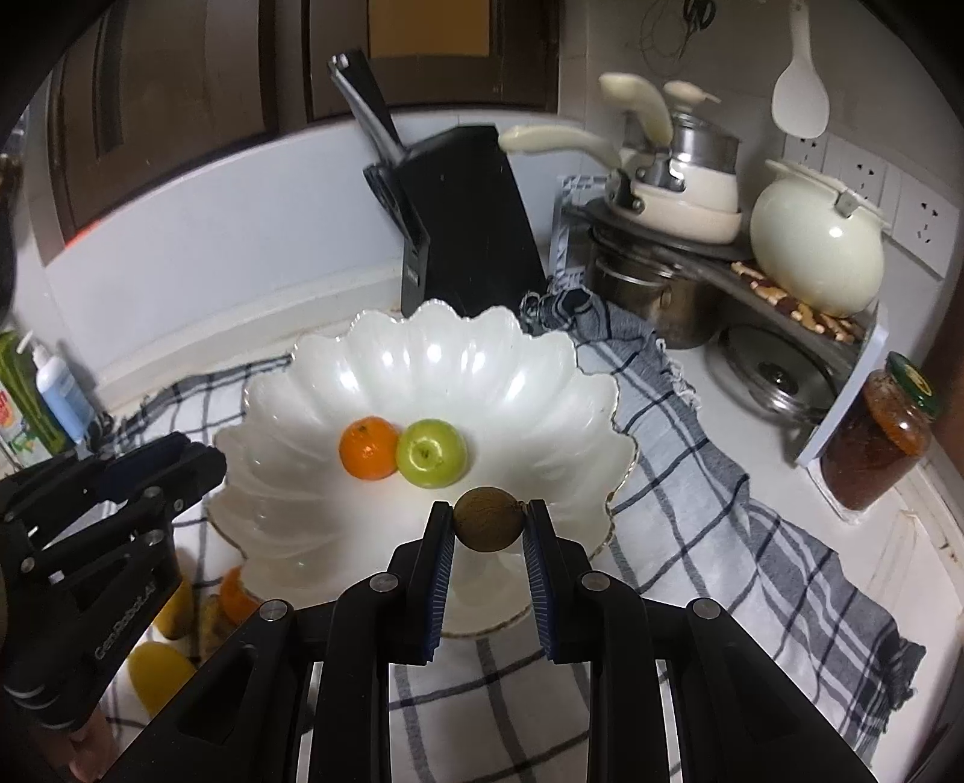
Turn this picture through a full turn: is the white scalloped bowl located at <312, 528> then on the left or right of it?
left

If you stood where the camera is, facing the same way, which way, left or right, would you turn your head to look straight at the white scalloped bowl located at <312, 528>?
left

